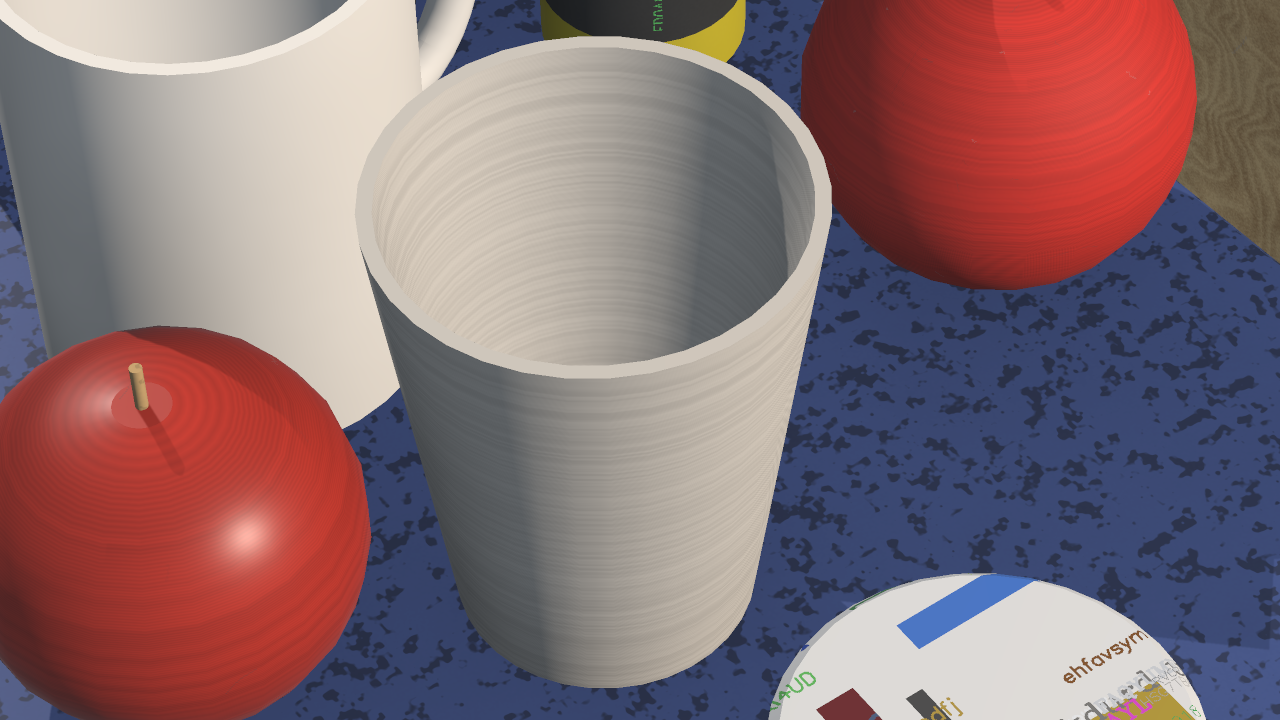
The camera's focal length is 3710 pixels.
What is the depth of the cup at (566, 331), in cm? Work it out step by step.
Actual size: about 12.5 cm
Edges: (499, 653), (629, 38)
Size in pixels = sqrt((629 - 499)^2 + (653 - 38)^2) = 629 px
Depth = focal length * actual size / size in pixels = 3710 * 12.5 / 629 = 73.7 cm
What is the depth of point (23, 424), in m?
0.681
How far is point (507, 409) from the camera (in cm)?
64.8
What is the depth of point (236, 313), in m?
0.731
